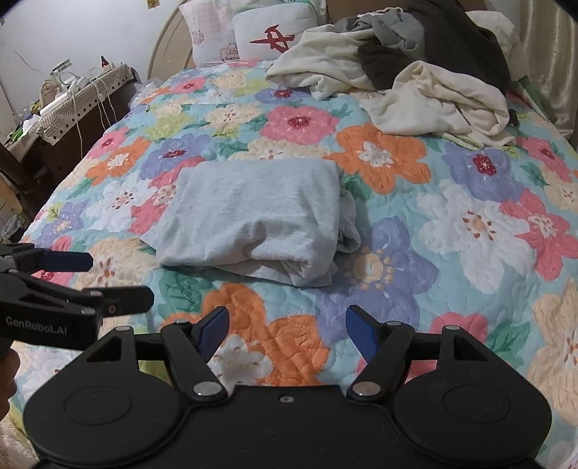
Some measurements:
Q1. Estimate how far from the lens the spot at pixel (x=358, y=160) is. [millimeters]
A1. The spot at pixel (x=358, y=160) is at a depth of 371 millimeters.

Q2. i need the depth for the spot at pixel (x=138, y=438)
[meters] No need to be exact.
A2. In camera coordinates, the spot at pixel (x=138, y=438) has a depth of 0.04 meters.

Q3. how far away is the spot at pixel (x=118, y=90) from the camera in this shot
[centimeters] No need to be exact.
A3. The spot at pixel (x=118, y=90) sits 110 centimeters from the camera.

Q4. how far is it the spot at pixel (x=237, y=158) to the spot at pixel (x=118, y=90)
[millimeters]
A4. Straight-line distance, the spot at pixel (x=237, y=158) to the spot at pixel (x=118, y=90): 1339 millimeters.

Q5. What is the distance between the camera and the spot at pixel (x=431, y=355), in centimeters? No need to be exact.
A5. From the lens, the spot at pixel (x=431, y=355) is about 8 centimeters away.

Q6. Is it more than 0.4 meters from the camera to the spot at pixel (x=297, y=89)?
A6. Yep

